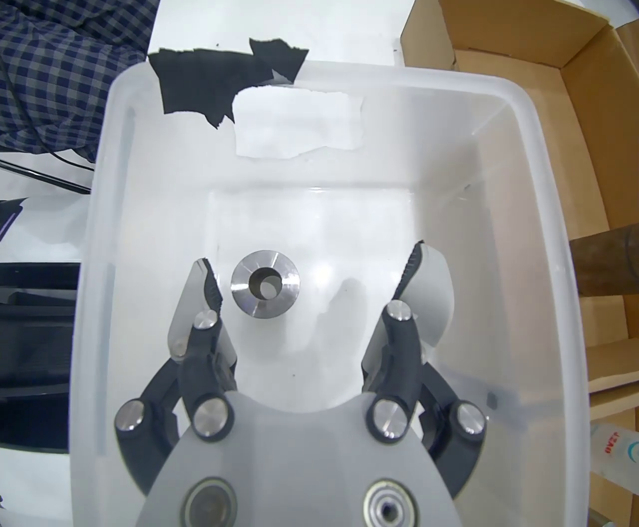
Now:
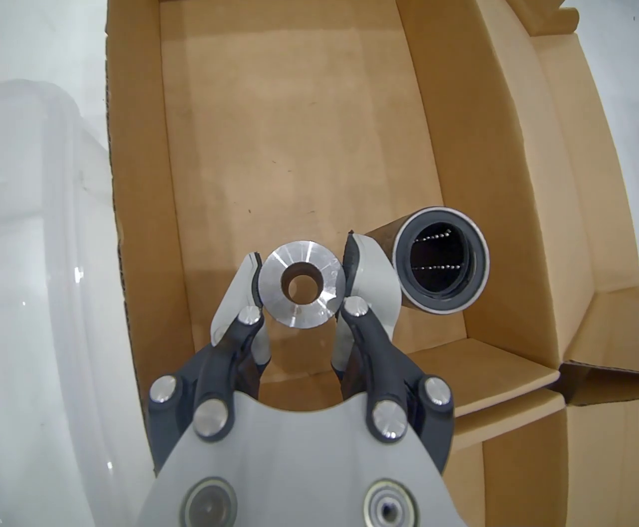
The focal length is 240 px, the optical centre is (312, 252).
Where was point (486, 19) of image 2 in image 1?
out of view
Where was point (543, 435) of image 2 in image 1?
out of view
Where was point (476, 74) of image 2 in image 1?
out of view
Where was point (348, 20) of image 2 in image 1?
[535, 82]
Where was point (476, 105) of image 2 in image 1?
out of view
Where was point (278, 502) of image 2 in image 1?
on the gripper
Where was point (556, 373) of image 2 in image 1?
out of view
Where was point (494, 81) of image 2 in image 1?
out of view
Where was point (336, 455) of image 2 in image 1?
on the gripper
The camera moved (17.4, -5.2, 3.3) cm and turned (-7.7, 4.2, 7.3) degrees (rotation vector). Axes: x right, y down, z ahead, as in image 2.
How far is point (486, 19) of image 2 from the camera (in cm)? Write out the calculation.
Match in image 1: out of view, so can't triangulate
Estimated depth ≈ 13.3 cm
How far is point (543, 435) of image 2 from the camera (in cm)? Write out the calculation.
Match in image 1: out of view, so can't triangulate
Estimated depth ≈ 13.4 cm
